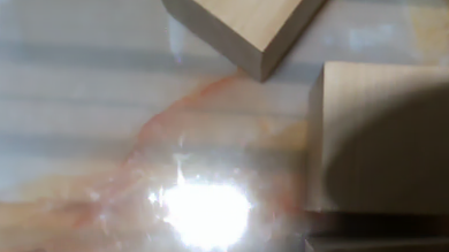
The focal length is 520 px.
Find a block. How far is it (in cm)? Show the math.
Pixel: (387, 108)
Opposite edges: (384, 213), (388, 65)
Size in pixels = √((388 − 384)² + (213 − 65)²) = 148 px
Real size ≈ 6.1 cm
Distance from the camera = focal length × real size ÷ size in pixels = 520 × 6.1 ÷ 148 = 21.4 cm
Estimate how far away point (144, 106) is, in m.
0.263
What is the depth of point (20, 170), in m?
0.257
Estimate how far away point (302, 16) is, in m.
0.240
